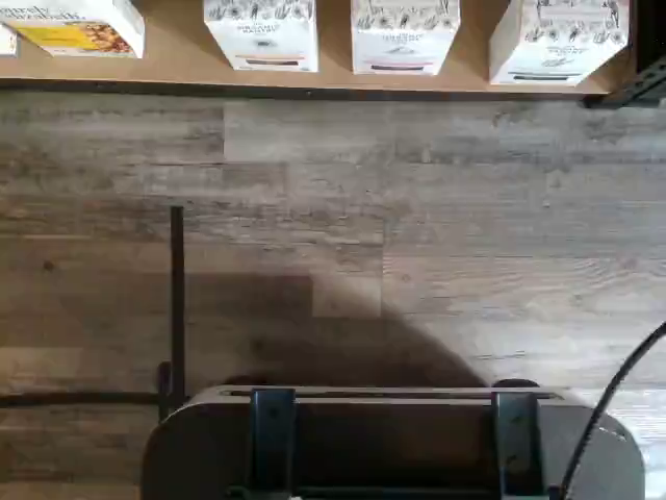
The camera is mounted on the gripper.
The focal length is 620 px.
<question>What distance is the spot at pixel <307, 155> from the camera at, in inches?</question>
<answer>about 38.0 inches</answer>
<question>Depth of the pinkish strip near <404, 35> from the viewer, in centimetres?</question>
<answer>about 72.2 centimetres</answer>
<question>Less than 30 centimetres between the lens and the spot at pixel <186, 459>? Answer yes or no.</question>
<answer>no</answer>
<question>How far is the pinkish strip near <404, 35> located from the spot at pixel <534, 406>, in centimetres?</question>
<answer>about 42.9 centimetres</answer>
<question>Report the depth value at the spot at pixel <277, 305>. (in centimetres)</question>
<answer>about 96.4 centimetres</answer>
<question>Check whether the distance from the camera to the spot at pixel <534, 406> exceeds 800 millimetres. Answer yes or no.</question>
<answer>no</answer>
